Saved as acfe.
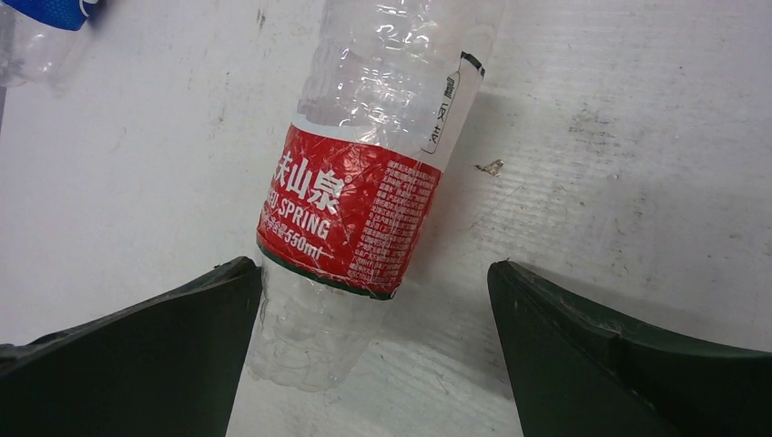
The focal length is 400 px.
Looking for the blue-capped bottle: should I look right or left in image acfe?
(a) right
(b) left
b
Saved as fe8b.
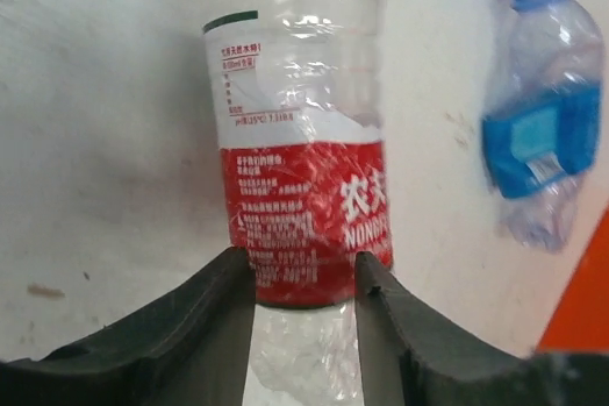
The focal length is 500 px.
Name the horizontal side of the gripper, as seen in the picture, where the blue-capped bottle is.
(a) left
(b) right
b
